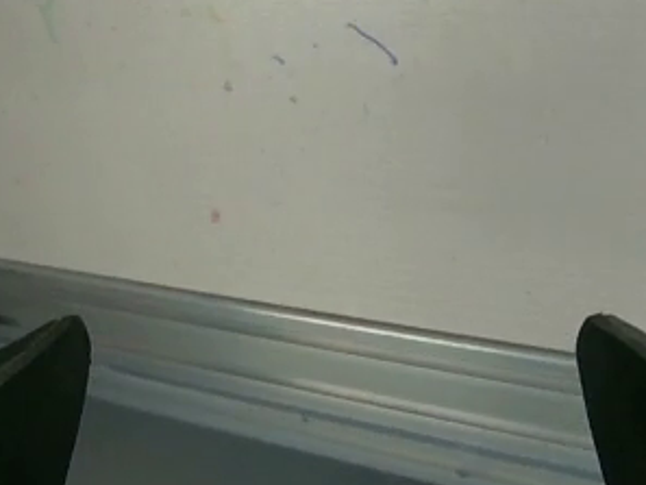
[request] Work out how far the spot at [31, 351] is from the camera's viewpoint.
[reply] 12.5 cm.
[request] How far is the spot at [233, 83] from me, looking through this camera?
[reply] 36.4 cm.
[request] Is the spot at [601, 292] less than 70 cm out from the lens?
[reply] Yep.
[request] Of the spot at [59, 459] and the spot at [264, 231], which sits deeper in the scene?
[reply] The spot at [264, 231].
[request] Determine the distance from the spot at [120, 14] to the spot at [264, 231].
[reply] 11.8 cm.
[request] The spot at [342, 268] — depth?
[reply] 39.1 cm.
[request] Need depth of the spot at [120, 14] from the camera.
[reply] 37.2 cm.
